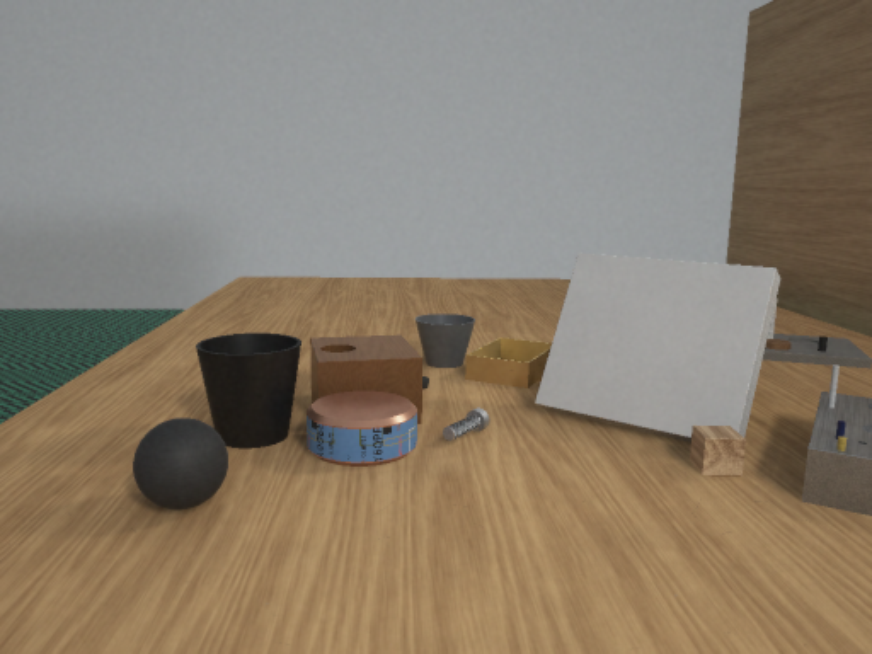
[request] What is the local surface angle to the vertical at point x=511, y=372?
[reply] ~0°.
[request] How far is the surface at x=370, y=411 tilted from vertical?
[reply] ~90°.
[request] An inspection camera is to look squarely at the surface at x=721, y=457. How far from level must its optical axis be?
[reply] ~0°.
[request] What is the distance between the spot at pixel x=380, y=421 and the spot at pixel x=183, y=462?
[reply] ~146 mm.
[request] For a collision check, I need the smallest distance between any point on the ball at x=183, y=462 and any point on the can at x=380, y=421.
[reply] ~78 mm.
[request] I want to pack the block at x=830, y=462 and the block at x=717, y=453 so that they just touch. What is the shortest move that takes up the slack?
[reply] ~40 mm.
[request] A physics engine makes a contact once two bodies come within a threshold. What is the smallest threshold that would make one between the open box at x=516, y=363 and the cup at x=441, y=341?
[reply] ~20 mm.
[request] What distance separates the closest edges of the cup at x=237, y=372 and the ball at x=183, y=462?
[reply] ~68 mm.
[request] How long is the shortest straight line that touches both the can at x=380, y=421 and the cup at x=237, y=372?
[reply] ~18 mm.
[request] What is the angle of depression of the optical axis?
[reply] ~11°.
